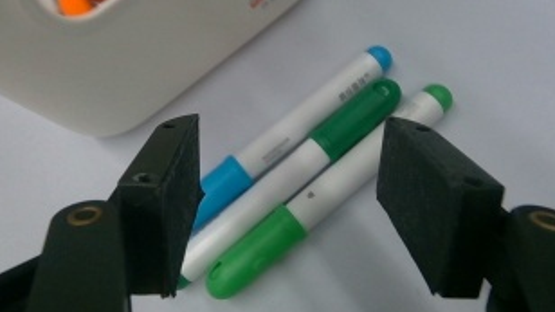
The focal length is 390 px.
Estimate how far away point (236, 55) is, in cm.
21.9
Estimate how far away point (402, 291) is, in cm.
16.0
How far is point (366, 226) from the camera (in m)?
0.172
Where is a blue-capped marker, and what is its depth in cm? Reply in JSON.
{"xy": [242, 166], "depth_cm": 17.9}
